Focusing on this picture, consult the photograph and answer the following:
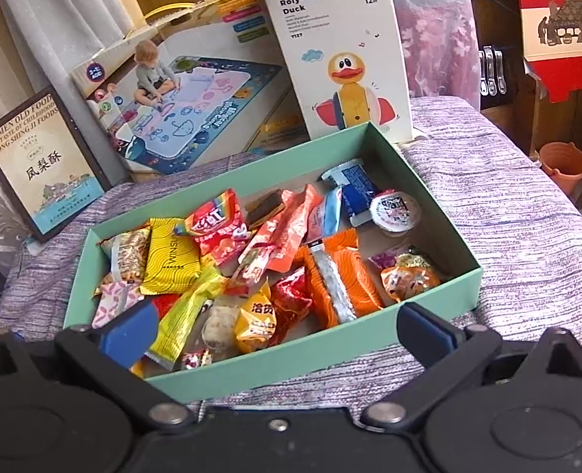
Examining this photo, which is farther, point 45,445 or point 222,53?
point 222,53

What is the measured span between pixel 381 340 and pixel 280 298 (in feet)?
0.289

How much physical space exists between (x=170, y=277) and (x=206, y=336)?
0.276ft

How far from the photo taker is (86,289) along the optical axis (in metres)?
0.379

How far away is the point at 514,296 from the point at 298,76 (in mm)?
331

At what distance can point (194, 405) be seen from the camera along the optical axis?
292 mm

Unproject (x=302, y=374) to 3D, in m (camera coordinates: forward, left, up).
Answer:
(0.290, -0.010, -0.114)

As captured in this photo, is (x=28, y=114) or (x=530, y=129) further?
(x=530, y=129)

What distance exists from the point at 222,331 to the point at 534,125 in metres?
0.787

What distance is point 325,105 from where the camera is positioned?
0.434m

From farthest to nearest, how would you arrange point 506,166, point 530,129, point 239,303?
point 530,129 > point 506,166 > point 239,303

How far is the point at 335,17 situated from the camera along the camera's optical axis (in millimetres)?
350

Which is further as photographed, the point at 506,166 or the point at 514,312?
the point at 506,166

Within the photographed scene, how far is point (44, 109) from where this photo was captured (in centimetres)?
47.8

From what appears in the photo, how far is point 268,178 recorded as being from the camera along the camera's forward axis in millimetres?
433

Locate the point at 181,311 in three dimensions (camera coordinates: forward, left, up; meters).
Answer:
(0.321, 0.099, -0.069)

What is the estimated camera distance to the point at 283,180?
1.437 feet

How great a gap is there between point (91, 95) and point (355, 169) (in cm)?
39.6

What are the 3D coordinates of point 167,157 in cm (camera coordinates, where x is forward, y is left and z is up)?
(55.3, 19.4, 12.3)

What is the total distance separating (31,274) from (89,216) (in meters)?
0.137

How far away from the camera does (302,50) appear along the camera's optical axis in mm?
384

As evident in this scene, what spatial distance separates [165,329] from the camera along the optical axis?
313 millimetres

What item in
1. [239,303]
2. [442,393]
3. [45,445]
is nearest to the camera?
[45,445]
